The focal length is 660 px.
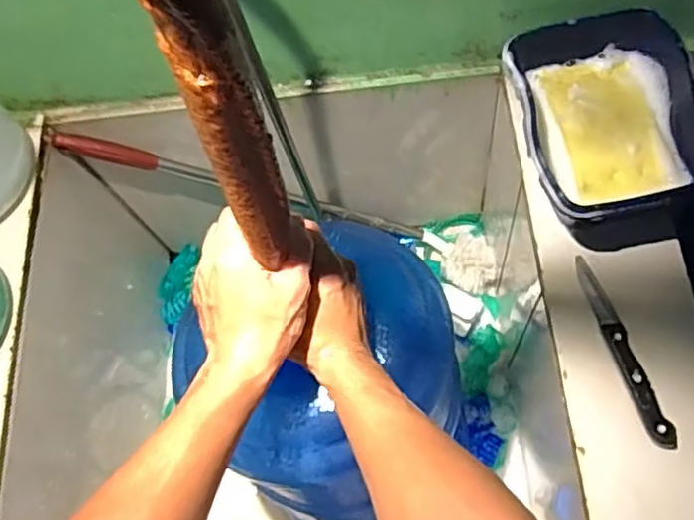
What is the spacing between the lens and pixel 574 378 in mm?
555

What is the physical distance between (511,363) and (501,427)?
9.0 cm

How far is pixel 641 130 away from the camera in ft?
1.94

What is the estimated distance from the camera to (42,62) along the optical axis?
0.70 meters

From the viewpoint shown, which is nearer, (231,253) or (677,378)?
(231,253)

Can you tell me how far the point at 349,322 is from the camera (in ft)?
1.65

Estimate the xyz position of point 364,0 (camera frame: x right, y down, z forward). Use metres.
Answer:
(0.017, -0.241, 0.611)

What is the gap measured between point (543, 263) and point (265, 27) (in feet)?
1.14

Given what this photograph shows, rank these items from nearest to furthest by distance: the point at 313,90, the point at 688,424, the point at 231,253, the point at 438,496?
the point at 438,496, the point at 231,253, the point at 688,424, the point at 313,90

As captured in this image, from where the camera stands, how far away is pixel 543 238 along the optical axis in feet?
1.99

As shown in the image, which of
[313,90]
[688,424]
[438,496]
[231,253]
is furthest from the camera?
[313,90]

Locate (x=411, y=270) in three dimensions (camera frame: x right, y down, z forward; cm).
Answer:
(6.3, 1.0, 62.5)

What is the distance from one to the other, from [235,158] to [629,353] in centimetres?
38.5

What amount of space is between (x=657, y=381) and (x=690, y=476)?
3.20 inches

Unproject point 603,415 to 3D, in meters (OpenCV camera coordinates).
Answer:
(0.219, 0.133, 0.539)

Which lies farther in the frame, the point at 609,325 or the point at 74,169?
the point at 74,169

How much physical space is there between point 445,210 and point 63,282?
0.54m

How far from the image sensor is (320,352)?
0.49 m

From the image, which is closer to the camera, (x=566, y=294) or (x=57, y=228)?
(x=566, y=294)

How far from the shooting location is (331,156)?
32.29 inches

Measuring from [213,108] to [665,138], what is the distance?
45.1cm

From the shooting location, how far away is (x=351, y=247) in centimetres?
60.4

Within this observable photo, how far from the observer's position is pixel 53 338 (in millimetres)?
704
